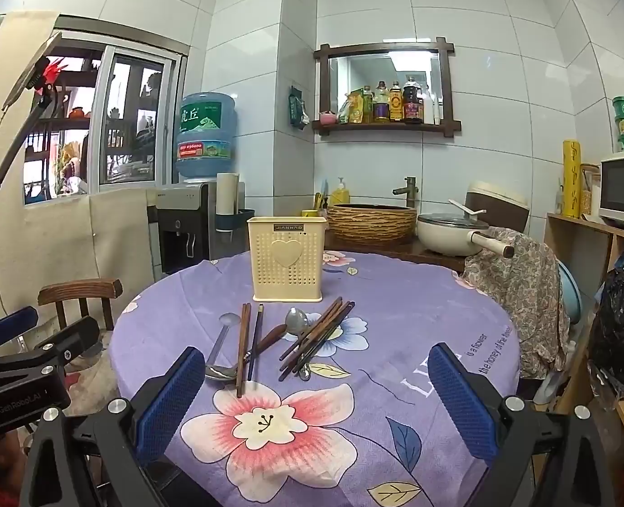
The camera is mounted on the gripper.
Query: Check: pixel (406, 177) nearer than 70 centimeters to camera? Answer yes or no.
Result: No.
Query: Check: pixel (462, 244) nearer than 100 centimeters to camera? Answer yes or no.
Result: Yes.
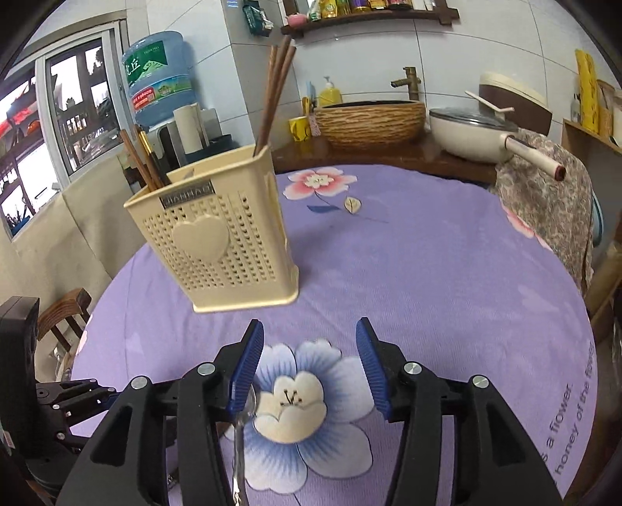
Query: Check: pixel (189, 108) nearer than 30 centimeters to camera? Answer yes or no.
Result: No.
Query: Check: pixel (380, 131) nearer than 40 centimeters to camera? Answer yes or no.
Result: No.
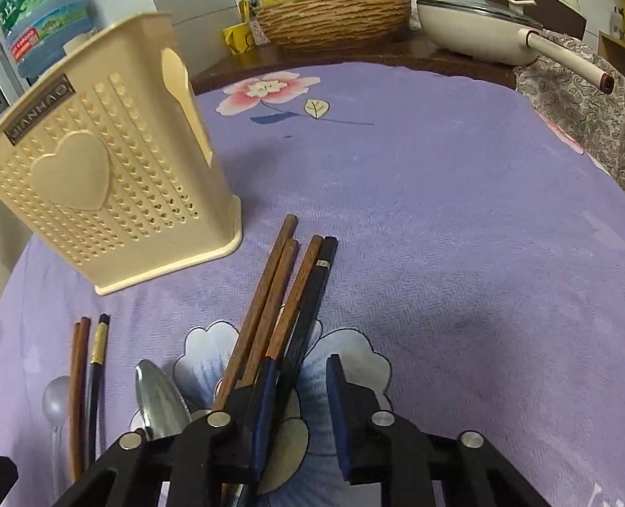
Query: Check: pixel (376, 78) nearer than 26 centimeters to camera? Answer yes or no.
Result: No.
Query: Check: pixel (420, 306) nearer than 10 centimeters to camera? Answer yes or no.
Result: No.
